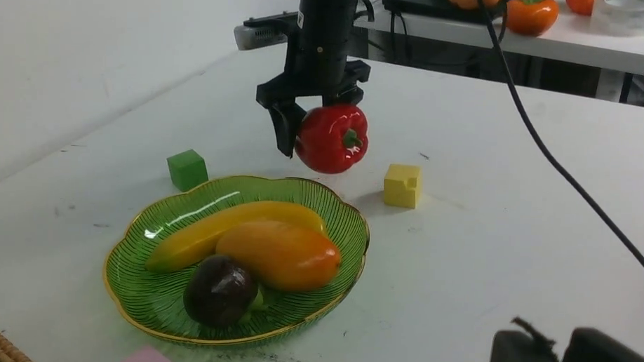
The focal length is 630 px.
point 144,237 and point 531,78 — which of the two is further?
point 531,78

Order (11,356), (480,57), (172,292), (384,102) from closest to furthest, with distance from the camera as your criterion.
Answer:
(11,356)
(172,292)
(384,102)
(480,57)

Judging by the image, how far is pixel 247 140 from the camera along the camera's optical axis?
2.644 feet

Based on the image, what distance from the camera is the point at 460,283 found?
0.554 metres

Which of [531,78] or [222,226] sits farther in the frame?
[531,78]

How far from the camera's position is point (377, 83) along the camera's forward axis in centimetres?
93.1

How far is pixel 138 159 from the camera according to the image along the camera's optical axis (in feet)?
2.548

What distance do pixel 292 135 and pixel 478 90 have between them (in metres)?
0.357

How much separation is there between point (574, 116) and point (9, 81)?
68.7cm

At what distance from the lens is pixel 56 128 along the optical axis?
823 mm

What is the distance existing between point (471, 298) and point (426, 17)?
686 millimetres

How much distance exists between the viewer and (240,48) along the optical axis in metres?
0.694

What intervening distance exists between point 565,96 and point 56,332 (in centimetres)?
68.1

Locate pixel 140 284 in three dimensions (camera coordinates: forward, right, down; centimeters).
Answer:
(55.3, -16.1, 9.2)

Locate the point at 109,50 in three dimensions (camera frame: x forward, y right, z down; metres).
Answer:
(0.857, -0.286, -0.175)

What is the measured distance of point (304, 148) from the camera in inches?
25.46

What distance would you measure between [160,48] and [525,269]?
61.3 centimetres

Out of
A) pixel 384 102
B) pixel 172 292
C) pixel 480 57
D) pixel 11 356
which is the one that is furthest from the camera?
pixel 480 57

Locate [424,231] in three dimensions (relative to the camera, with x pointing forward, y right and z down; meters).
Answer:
(0.618, 0.100, 0.050)

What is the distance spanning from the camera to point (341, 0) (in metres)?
0.552

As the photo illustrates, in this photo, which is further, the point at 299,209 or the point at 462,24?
the point at 462,24

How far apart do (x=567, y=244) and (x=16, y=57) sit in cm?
64.2

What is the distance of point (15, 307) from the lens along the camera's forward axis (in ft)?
1.807
